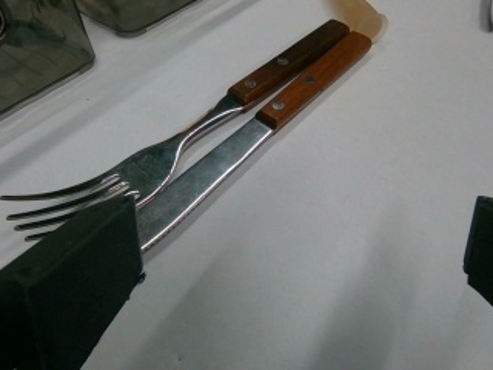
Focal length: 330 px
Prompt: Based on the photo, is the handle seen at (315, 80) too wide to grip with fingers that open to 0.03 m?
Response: no

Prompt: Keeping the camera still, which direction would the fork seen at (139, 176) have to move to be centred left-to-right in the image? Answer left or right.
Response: right

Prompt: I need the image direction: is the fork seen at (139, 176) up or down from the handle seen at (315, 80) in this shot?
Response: down

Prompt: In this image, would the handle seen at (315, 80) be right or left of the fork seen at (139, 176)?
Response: right

